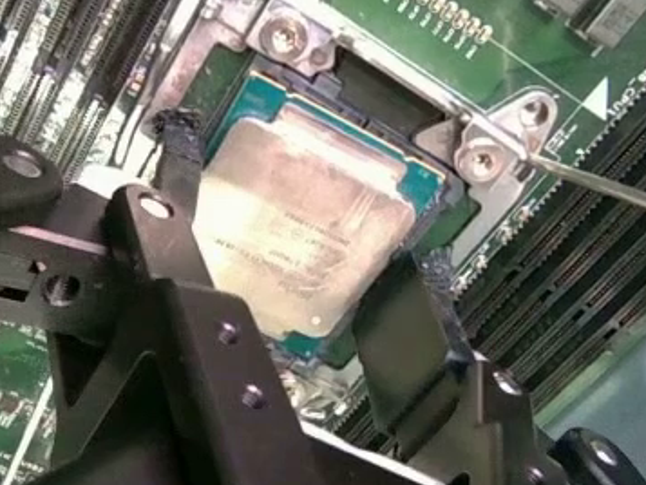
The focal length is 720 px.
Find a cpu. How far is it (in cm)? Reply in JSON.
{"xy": [303, 228], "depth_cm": 14.6}
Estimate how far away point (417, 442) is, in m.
0.12
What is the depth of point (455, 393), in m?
0.12
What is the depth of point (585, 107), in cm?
14.1
